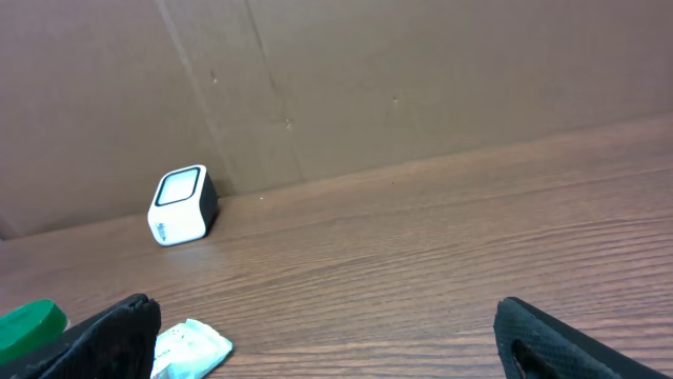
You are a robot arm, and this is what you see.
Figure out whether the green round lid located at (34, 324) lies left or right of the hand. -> Easy: left.
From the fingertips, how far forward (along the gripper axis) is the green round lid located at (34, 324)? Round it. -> About 16 cm, forward only.
